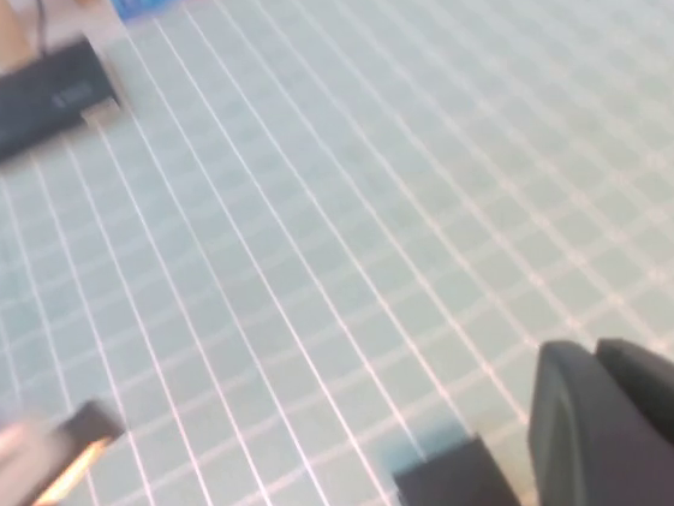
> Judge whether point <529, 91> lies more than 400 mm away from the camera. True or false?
True.
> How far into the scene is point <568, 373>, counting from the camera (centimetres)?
10
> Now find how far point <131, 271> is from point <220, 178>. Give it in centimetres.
14
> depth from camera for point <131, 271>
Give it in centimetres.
71
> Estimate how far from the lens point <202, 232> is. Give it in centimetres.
72
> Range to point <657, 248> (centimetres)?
64
